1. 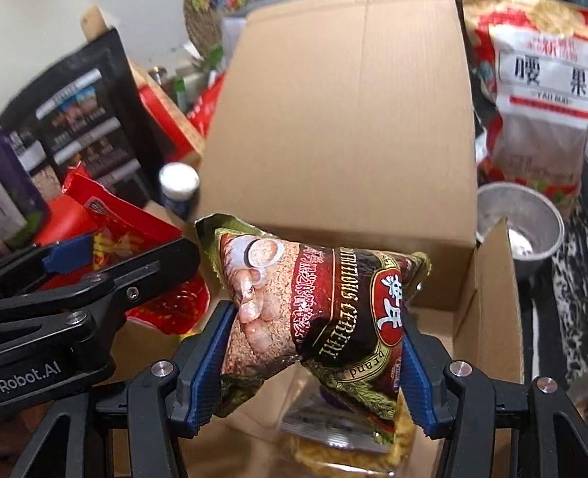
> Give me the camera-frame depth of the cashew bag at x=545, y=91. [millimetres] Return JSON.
{"value_mm": 187}
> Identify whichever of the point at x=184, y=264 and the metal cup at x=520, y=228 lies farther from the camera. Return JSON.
{"value": "metal cup at x=520, y=228"}
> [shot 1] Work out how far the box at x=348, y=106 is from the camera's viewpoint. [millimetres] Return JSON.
{"value_mm": 223}
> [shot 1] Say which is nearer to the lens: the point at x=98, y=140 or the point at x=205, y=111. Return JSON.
{"value": "point at x=98, y=140"}
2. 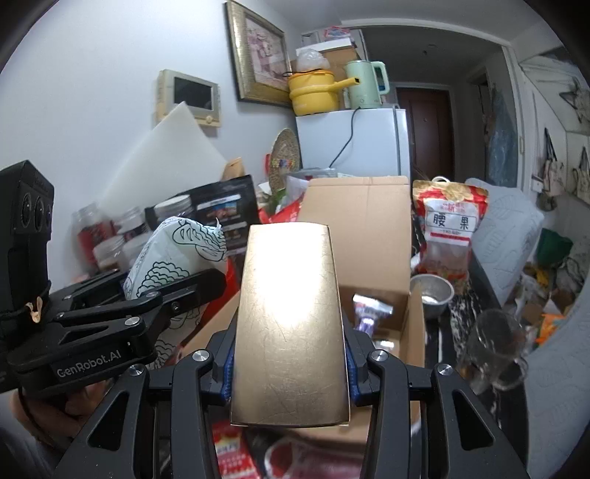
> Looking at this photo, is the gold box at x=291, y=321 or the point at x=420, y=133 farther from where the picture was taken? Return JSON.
{"value": "point at x=420, y=133"}
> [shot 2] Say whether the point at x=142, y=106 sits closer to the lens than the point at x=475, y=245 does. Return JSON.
{"value": true}
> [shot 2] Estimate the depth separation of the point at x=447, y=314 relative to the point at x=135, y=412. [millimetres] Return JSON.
{"value_mm": 322}
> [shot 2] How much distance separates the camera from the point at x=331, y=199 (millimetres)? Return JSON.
{"value_mm": 464}
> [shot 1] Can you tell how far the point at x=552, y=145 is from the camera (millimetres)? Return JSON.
{"value_mm": 207}
